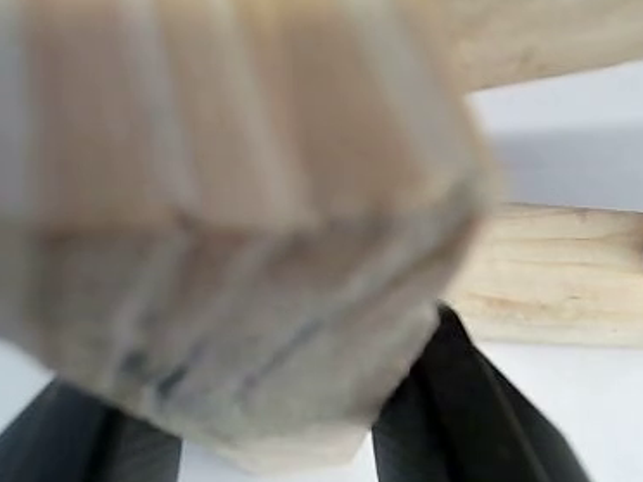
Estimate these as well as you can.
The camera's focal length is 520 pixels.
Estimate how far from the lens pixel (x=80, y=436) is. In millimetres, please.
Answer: Pixel (x=80, y=436) sits about 62 mm away.
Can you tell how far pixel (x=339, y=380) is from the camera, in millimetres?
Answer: Somewhere near 69 mm.
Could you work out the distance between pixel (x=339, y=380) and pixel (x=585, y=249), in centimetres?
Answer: ~11.4 cm
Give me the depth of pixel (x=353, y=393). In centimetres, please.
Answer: Pixel (x=353, y=393) sits about 7.2 cm away.
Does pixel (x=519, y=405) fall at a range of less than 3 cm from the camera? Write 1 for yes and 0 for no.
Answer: 0
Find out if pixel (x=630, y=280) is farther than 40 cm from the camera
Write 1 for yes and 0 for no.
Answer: 0
